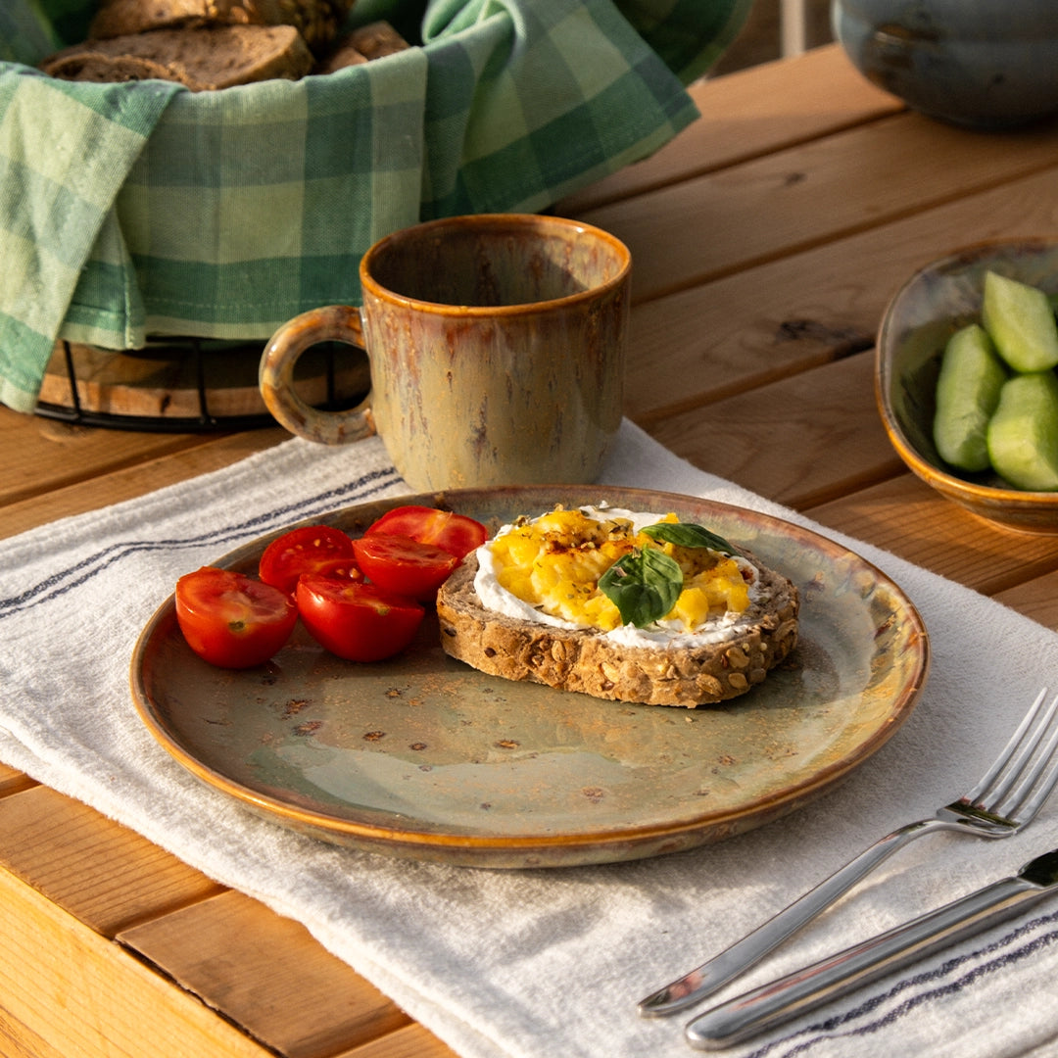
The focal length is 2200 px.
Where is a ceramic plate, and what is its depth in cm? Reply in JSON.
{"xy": [544, 741], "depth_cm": 64.3}
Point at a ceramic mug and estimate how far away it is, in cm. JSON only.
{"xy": [475, 351], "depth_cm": 74.8}
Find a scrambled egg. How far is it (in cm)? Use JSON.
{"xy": [589, 552], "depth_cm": 66.7}
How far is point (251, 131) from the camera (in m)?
0.792
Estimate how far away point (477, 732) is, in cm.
64.8
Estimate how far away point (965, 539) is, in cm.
76.3
